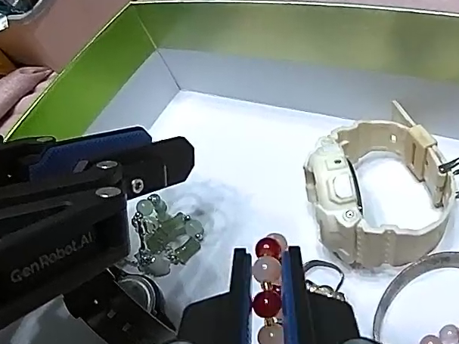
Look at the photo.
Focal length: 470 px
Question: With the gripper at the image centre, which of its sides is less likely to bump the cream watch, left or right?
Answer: left

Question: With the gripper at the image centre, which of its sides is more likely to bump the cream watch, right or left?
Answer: right

